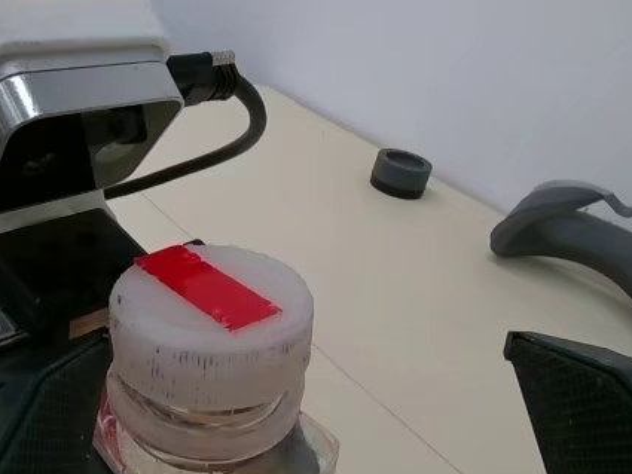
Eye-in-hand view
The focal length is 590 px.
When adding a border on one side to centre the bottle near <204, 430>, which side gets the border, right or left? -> Left
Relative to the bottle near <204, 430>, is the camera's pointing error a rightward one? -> Yes
